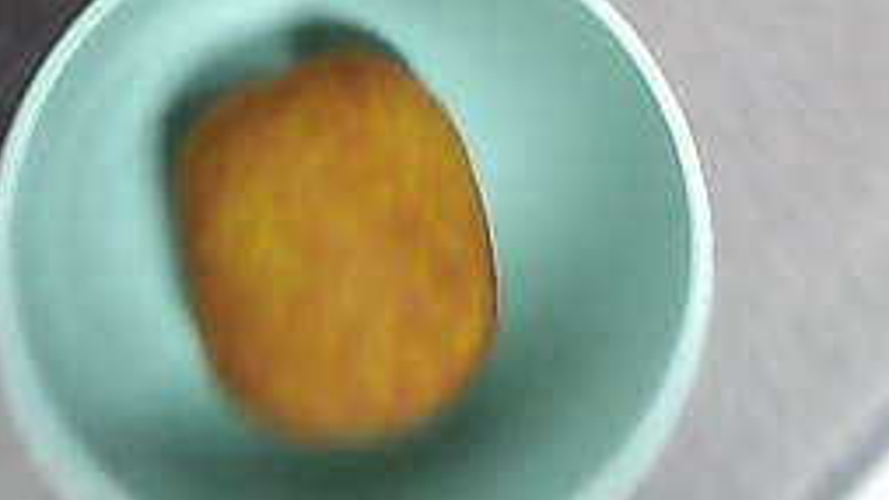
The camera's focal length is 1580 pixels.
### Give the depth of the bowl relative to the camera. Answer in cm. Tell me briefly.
About 27.0 centimetres.

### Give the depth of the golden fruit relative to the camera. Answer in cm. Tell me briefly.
About 27.3 centimetres.

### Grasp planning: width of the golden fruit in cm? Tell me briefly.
Looks like 5.5 centimetres.

